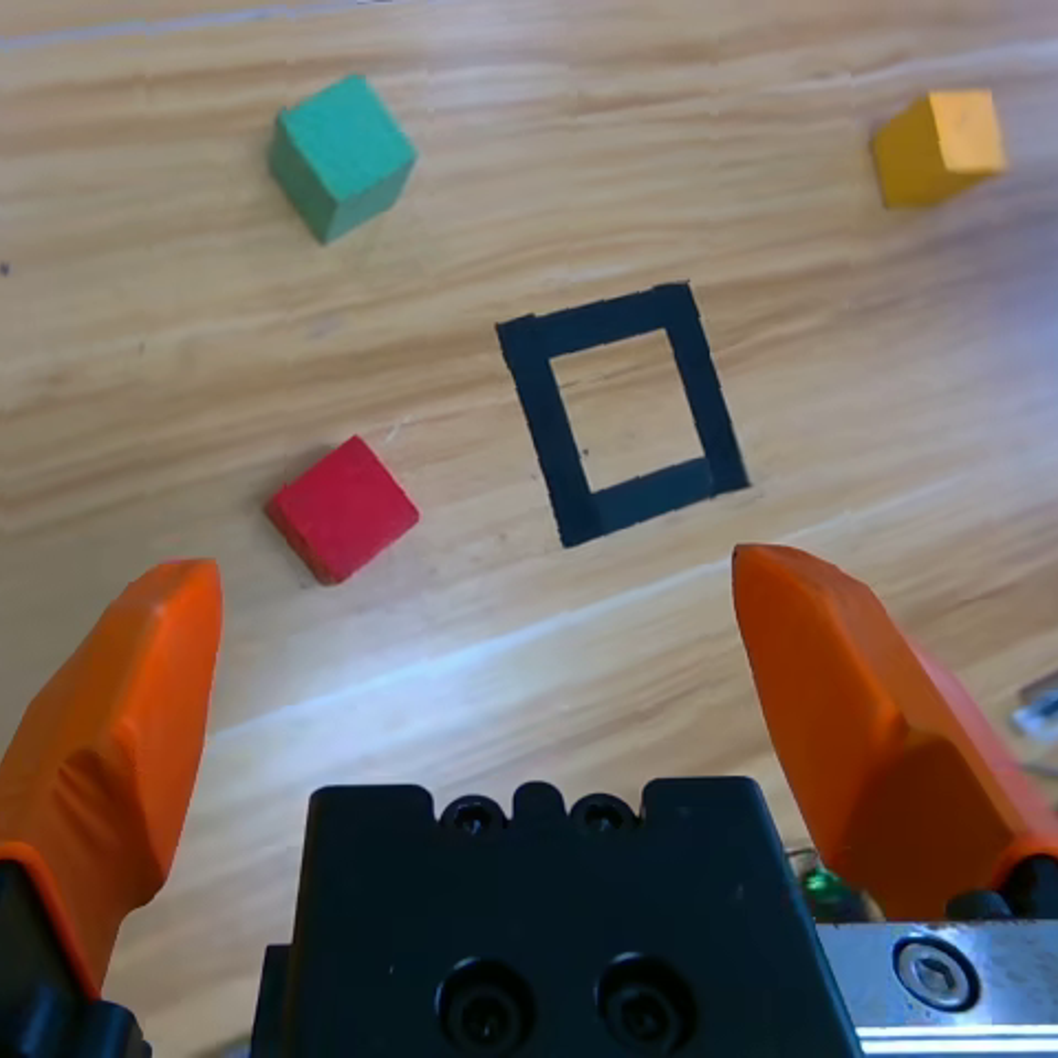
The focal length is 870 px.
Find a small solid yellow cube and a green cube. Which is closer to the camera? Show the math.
Small solid yellow cube: at (940, 148), depth ≈ 41.1 cm
Green cube: at (342, 155), depth ≈ 32.7 cm
Compare the depths: 32.7 < 41.1
Answer: green cube
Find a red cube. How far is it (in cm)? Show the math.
Pixel: (342, 512)
Edges: (309, 470), (374, 553)
Span in pixels = sqrt((374 - 309)^2 + (553 - 470)^2) = 105 px
True span ≈ 3.8 cm
Depth = focal length * true span / span in pixels = 870 * 3.8 / 105 = 31.5 cm
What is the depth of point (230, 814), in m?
0.33
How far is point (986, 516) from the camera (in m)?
0.45
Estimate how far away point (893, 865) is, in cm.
9.8
